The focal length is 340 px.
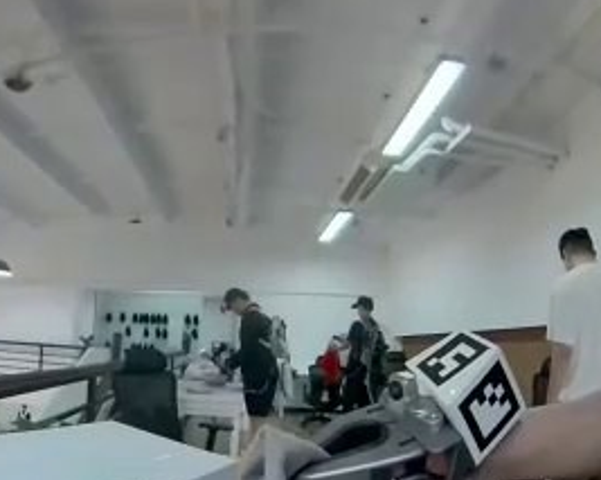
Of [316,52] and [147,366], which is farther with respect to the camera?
[316,52]

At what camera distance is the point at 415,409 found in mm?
277

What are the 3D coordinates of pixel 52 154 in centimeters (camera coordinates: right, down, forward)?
(-324.1, -137.4, 391.8)

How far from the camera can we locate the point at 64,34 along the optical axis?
2231mm

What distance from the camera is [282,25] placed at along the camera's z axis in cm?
259.7

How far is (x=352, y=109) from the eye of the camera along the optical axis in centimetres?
371.1

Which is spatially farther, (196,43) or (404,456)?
(196,43)

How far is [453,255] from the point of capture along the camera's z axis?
16.231ft

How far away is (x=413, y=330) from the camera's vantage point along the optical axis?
18.646 ft

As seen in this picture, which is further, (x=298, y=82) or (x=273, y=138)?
(x=273, y=138)

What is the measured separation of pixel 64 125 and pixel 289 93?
2628 mm

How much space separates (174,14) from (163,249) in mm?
3787

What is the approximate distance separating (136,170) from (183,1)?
2.635m

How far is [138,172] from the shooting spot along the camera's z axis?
174.32 inches

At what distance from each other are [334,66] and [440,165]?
73.53 inches

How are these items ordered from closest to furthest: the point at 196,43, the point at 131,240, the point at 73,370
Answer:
the point at 73,370, the point at 196,43, the point at 131,240

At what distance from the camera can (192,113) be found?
3697 millimetres

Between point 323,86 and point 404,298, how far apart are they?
3845 mm

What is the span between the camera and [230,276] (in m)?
5.582

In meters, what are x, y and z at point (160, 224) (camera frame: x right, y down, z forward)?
(-2.298, -0.330, 5.539)

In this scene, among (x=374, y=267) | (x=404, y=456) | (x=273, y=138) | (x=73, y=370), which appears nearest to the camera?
(x=404, y=456)

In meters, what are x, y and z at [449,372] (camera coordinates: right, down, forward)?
(0.123, 0.098, 0.273)

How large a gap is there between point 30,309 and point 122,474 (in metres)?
5.905
